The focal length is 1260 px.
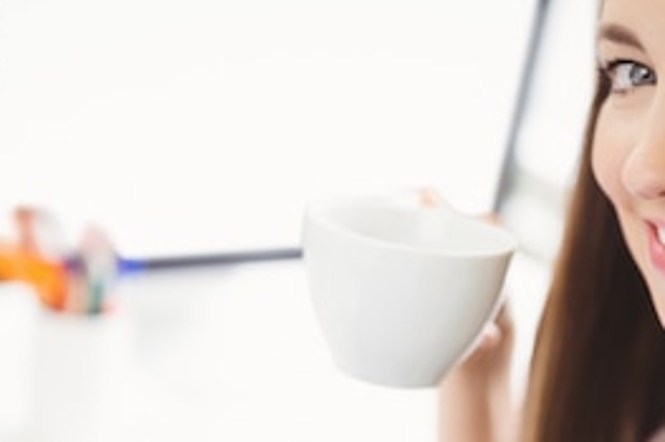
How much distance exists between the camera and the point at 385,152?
43.3 inches

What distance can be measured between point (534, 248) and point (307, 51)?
0.62 meters

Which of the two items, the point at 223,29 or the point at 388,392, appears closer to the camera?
the point at 223,29

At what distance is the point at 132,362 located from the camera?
115cm

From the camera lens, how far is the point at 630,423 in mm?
910

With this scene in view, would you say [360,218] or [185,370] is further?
[185,370]

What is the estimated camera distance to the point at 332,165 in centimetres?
107

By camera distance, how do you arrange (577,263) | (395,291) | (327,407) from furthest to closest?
(327,407)
(577,263)
(395,291)

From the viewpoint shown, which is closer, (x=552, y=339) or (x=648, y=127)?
(x=648, y=127)

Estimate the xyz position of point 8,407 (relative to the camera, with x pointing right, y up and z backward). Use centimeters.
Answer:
(-26, -15, -101)

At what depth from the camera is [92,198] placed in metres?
0.95

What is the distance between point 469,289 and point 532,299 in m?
0.71

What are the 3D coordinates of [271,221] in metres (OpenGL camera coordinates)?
(-0.05, 0.00, -1.06)

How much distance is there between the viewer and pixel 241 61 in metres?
0.98

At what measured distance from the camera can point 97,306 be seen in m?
0.97

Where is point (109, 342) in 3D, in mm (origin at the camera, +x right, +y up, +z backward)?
(-176, -96, -987)

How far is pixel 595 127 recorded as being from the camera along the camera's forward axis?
0.79m

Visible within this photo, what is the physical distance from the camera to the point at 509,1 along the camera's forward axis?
43.9 inches

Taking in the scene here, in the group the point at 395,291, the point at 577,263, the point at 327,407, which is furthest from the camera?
the point at 327,407

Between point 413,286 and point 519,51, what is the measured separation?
0.54 metres

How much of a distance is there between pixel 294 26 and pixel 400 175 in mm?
190

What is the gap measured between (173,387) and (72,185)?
27cm

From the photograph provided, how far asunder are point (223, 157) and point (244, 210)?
0.18 feet
